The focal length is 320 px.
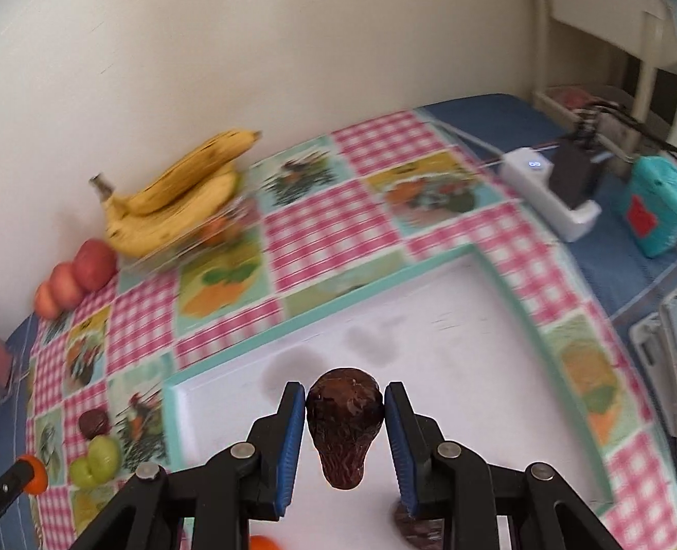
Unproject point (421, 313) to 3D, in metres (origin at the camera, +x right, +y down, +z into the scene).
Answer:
(0.067, 0.030, 0.246)

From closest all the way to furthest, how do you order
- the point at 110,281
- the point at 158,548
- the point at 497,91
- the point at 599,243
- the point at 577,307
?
1. the point at 158,548
2. the point at 577,307
3. the point at 599,243
4. the point at 110,281
5. the point at 497,91

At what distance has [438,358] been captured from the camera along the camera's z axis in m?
0.223

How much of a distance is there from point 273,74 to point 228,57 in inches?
2.65

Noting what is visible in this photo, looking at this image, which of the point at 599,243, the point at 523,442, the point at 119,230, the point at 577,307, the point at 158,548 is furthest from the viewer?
the point at 119,230

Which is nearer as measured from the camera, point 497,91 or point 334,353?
point 334,353

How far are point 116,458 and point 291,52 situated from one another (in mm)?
522

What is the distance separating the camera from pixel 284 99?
38.8 cm

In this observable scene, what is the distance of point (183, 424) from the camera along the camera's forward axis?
0.763 feet

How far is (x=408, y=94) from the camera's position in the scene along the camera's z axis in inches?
16.65

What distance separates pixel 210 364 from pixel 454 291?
214 mm

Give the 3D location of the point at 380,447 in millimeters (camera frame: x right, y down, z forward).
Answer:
(30, 121, 197)

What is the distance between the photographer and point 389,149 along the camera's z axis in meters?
0.384

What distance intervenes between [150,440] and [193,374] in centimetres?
9.6

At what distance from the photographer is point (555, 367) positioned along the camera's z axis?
0.566 ft

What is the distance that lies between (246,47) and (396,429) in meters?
0.438

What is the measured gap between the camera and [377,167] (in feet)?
1.219

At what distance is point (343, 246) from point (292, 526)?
24.6cm

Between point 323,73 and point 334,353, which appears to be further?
point 323,73

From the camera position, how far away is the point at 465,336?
0.743 ft

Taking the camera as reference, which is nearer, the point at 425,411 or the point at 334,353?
the point at 425,411

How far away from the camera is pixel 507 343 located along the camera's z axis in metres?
0.214

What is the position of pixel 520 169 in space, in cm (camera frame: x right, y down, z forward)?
(19.0, -11.7, 28.1)
